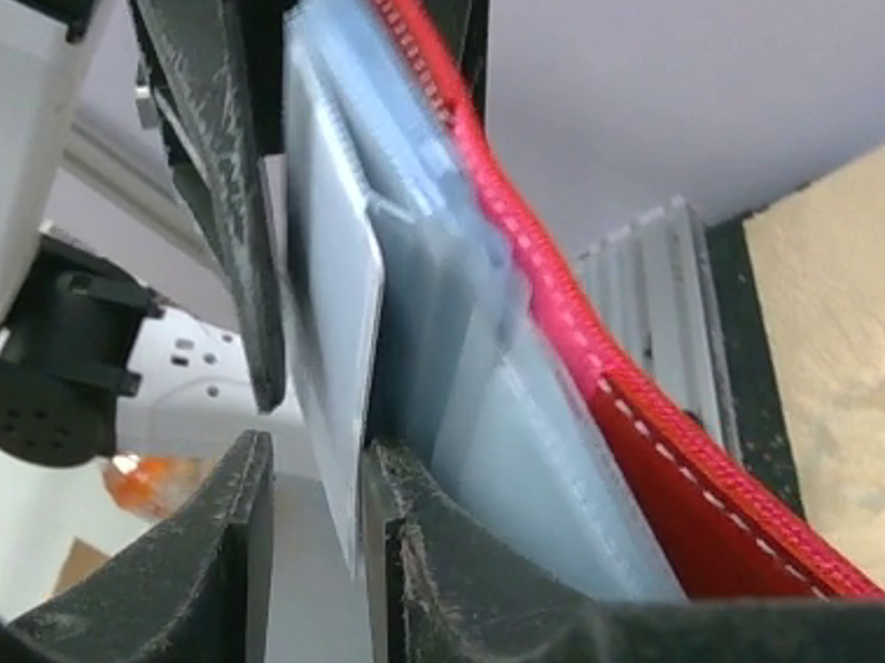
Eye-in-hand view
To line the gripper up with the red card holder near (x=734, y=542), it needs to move 4 centimetres to the right.
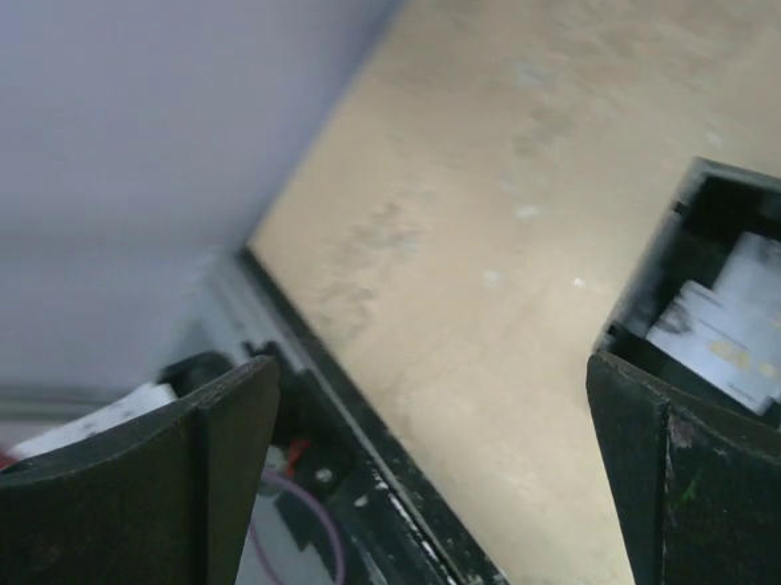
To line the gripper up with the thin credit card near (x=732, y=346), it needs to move 21 centimetres to the right.
